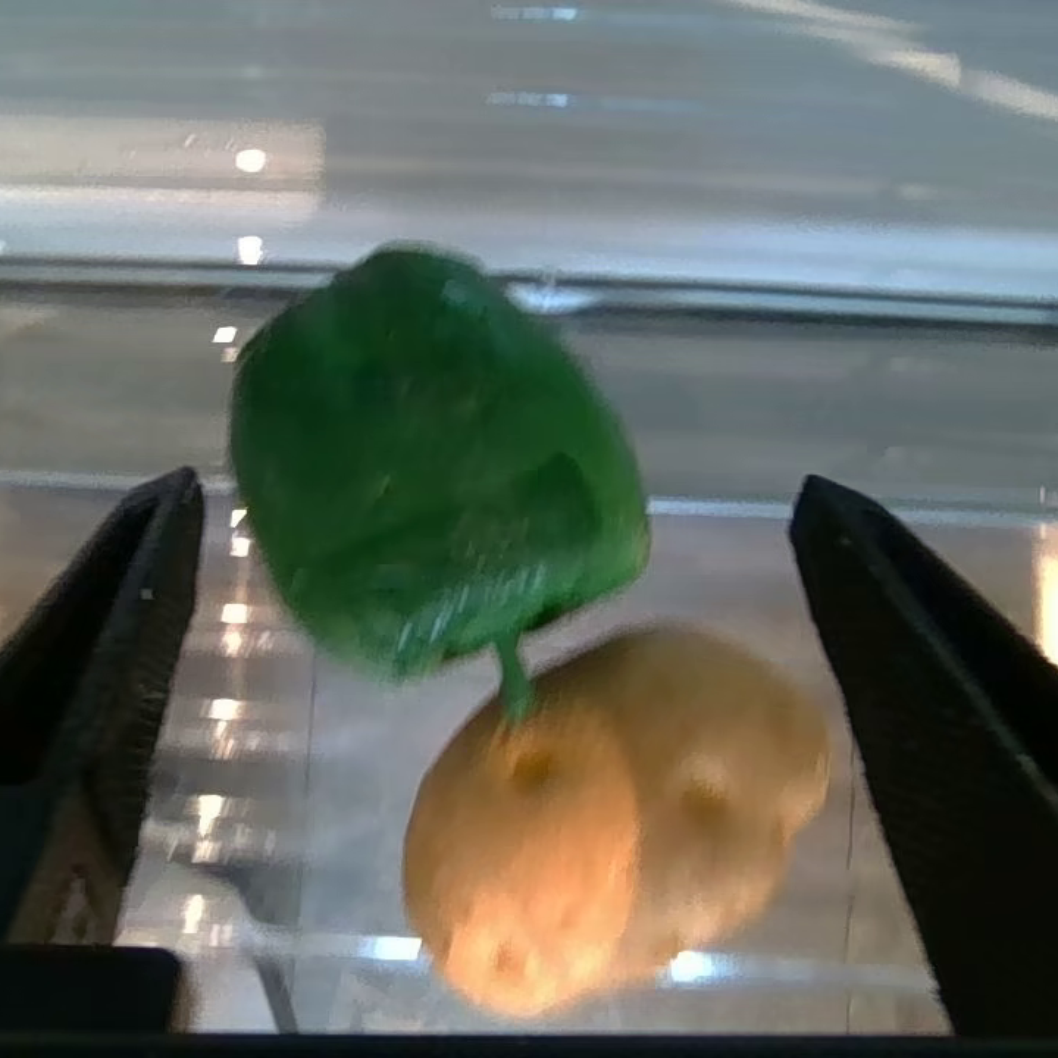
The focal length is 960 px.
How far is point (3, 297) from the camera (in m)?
0.31
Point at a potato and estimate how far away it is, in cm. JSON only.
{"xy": [606, 820], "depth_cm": 16.8}
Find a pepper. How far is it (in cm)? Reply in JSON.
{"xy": [429, 445], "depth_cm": 16.3}
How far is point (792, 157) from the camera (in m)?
0.26
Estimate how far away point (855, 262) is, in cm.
28.8
